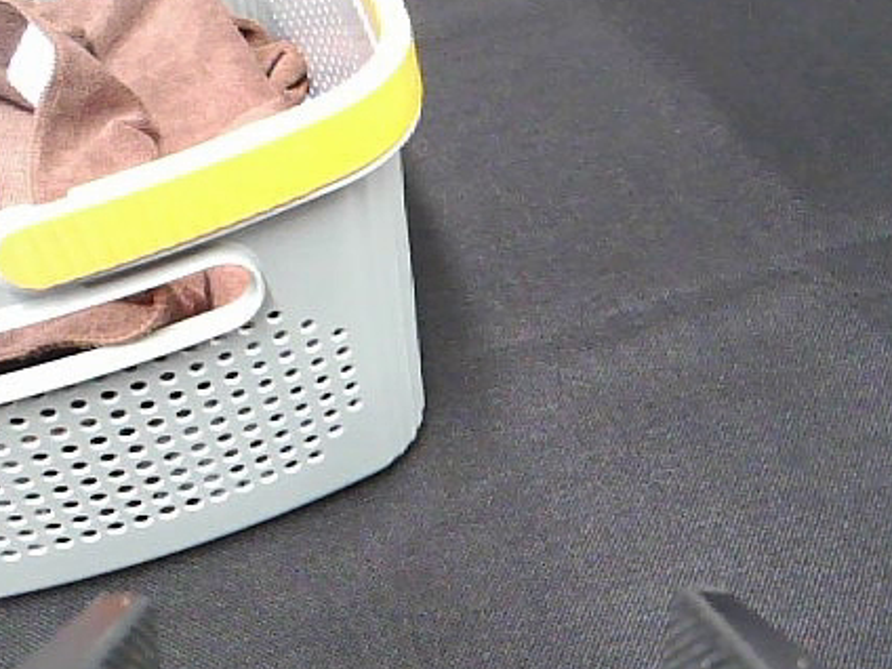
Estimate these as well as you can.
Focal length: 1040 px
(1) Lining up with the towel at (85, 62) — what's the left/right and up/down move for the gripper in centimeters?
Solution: Left: 14.3 centimetres, up: 4.4 centimetres.
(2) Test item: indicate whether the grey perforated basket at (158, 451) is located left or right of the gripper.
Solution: Left.
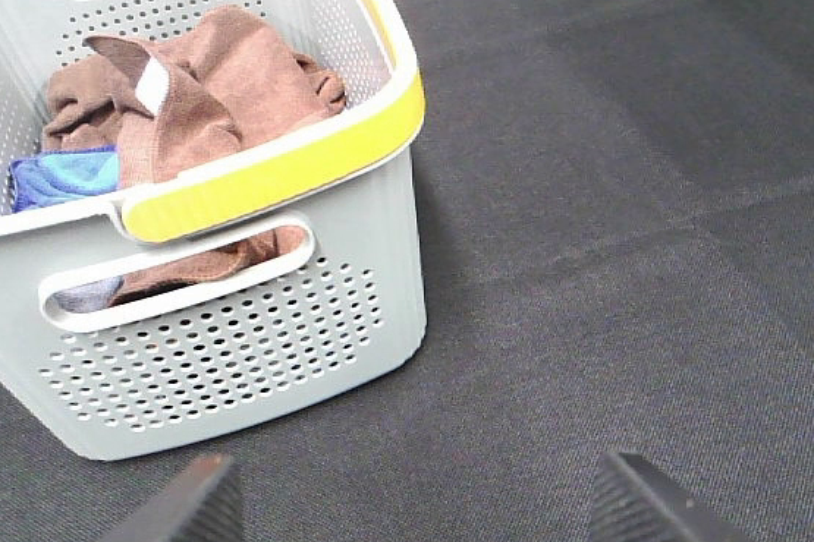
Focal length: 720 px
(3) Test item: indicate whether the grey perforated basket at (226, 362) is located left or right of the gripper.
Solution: Left.
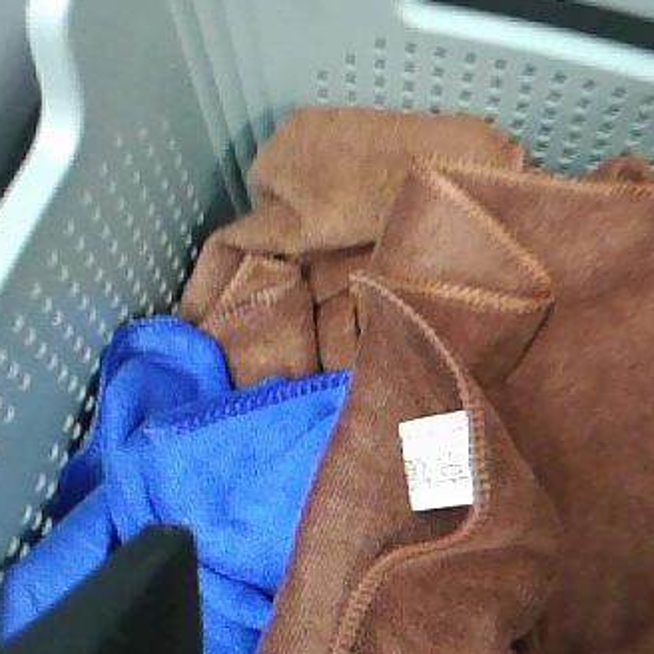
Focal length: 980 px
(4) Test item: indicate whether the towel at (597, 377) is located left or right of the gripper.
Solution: Right.
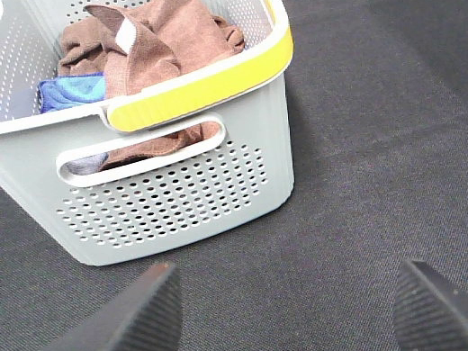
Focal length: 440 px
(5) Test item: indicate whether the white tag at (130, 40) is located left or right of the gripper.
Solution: Left.
